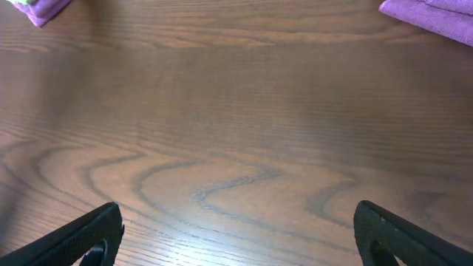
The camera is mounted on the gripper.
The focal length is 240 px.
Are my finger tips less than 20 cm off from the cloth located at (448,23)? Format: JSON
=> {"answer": false}
